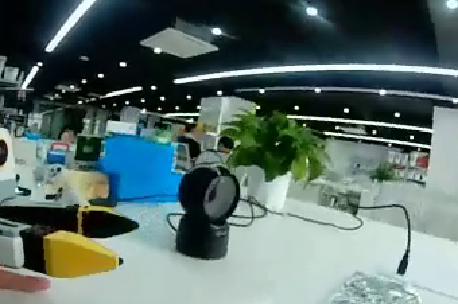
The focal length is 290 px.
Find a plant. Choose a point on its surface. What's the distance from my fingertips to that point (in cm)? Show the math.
Where the fingertips would meet: at (238, 298), depth ≈ 12.8 cm
Plant: at (274, 143), depth ≈ 84.6 cm
Ahead = object depth − fingertip depth = 84.6 − 12.8 = 71.8 cm
Right of the fingertips ≈ 16.8 cm
Down from the fingertips ≈ -17.4 cm
Straight-line distance = √(ahead² + right² + down²) = √(71.8² + 16.8² + (-17.4)²) = 75.8 cm
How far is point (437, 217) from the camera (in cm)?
84.8
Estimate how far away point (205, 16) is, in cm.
347.8
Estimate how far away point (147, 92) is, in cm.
551.3
